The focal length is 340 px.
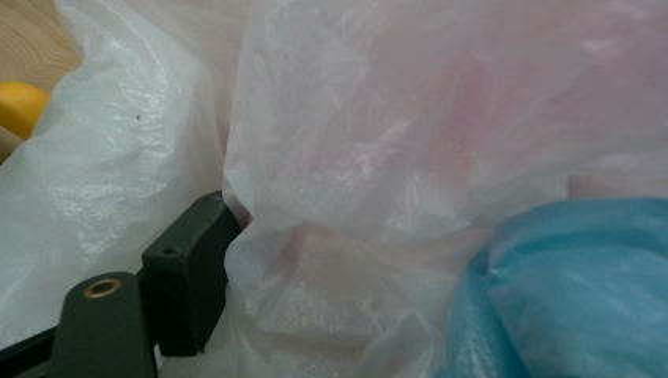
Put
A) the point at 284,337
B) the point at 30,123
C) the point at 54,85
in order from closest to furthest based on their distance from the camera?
1. the point at 284,337
2. the point at 30,123
3. the point at 54,85

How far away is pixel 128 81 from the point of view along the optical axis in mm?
115

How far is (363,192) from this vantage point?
0.083 metres

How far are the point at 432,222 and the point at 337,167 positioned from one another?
0.027 metres

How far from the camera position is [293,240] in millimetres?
88

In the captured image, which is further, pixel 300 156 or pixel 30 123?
pixel 30 123

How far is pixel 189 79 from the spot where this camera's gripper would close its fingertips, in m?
0.073

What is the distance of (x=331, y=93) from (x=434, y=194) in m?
0.036

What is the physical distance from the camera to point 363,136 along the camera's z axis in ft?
0.280

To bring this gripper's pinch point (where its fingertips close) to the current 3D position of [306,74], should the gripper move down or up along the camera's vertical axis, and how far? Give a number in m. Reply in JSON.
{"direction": "up", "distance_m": 0.036}

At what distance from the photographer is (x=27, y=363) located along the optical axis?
0.061 m

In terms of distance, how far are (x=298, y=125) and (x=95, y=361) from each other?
0.060 metres

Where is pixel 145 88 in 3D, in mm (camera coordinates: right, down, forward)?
(-63, -34, 115)

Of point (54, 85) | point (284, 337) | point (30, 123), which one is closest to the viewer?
point (284, 337)

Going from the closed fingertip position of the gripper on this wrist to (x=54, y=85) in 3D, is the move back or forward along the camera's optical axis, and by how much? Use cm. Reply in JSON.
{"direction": "forward", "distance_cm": 9.3}

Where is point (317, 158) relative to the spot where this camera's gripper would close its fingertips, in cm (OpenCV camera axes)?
(-1.3, -1.6, -2.9)

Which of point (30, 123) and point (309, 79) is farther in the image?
point (30, 123)

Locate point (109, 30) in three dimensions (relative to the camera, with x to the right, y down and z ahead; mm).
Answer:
(-78, -56, 119)

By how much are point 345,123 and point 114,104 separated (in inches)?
3.19

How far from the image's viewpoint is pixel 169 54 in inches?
4.71

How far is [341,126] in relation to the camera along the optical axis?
3.33 inches

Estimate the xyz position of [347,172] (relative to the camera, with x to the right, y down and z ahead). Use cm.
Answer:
(0.4, -0.4, 8.4)

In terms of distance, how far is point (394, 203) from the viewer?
0.278 feet

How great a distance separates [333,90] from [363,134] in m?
0.013

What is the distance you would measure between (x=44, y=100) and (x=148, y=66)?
10.6 centimetres

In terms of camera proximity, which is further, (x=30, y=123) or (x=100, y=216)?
(x=30, y=123)

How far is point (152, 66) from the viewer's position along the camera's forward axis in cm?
11.6
